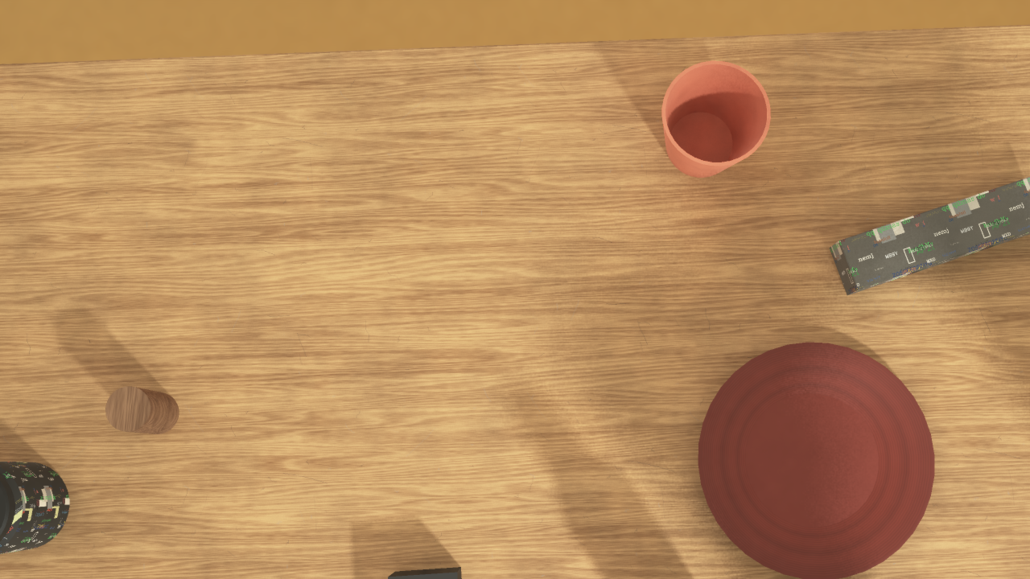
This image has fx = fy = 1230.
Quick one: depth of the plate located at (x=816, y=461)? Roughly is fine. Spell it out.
one hundred six centimetres
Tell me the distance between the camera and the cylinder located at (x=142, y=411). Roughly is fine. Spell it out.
one hundred centimetres
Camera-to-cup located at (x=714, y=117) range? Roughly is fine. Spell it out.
one hundred eleven centimetres
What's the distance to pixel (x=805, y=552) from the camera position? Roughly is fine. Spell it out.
one hundred four centimetres
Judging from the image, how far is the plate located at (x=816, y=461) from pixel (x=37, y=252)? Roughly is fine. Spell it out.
seventy-one centimetres
